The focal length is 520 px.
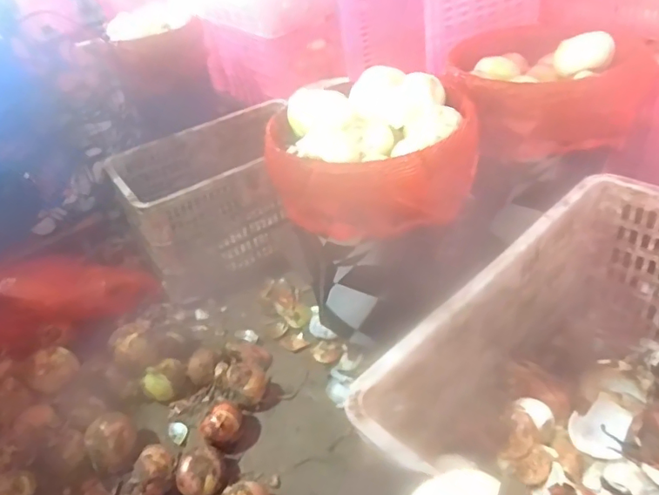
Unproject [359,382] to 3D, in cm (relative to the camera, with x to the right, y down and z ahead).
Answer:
(3.0, 13.3, 51.3)

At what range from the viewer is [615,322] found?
808 millimetres

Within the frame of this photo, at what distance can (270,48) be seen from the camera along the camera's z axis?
1.698 meters

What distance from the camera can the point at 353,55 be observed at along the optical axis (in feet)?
4.811

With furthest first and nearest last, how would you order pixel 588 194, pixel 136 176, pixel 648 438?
pixel 136 176 > pixel 588 194 > pixel 648 438

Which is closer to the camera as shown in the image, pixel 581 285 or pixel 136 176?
pixel 581 285

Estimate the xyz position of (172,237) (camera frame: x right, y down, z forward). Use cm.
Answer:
(-34.9, -2.2, 115.9)

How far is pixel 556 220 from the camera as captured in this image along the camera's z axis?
67.3 cm

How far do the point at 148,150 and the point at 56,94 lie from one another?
0.243 metres

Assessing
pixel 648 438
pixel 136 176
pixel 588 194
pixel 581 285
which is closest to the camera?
pixel 648 438

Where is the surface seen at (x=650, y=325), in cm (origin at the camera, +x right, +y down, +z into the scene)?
(48.5, 11.8, 77.4)

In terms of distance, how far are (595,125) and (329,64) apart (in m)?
1.058

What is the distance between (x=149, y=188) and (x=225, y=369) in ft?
2.115

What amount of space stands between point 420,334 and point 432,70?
0.662m

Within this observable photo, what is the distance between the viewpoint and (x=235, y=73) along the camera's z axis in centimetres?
177.6

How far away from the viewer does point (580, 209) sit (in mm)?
728

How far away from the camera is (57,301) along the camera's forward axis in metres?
1.165

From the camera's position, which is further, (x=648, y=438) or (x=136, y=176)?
(x=136, y=176)

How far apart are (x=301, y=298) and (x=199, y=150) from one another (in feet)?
1.808

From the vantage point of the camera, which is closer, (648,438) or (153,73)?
(648,438)

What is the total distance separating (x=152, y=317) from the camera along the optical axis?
1.219m

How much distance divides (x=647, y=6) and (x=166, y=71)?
1.312 meters

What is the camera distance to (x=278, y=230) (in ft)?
4.309
